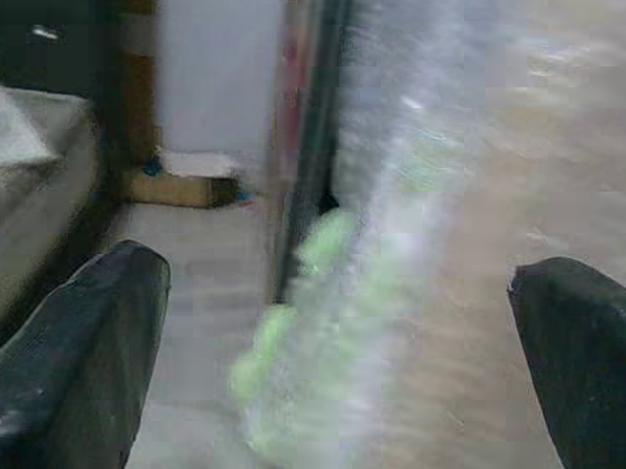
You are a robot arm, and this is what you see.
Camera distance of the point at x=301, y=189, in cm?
100.0 cm from the camera.
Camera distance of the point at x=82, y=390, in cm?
6.1 cm from the camera.
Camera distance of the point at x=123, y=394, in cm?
7.4 cm from the camera.
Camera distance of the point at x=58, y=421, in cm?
5.6 cm from the camera.
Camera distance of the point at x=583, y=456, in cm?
7.8 cm from the camera.
